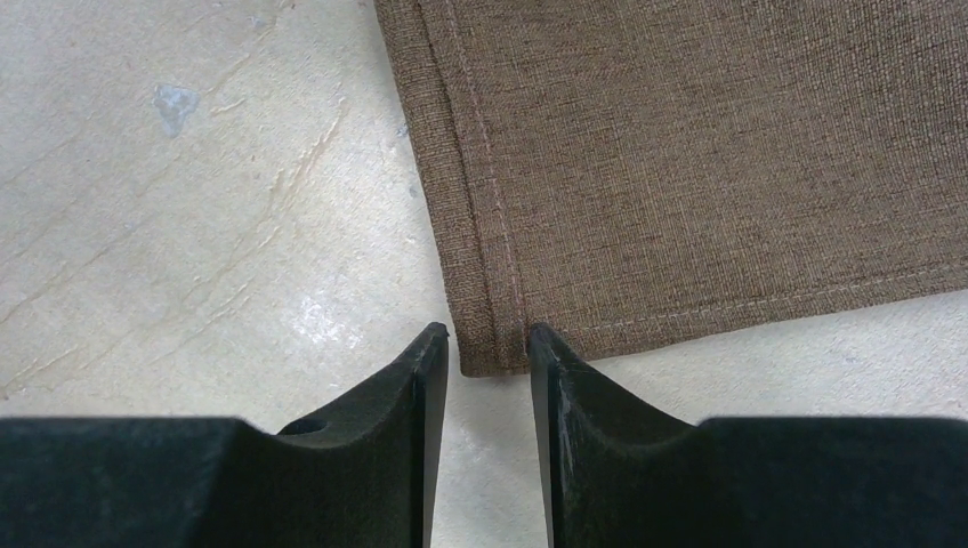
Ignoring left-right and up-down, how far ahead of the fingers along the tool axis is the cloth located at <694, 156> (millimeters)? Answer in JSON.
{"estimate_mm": 43}
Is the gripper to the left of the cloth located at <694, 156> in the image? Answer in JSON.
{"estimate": true}
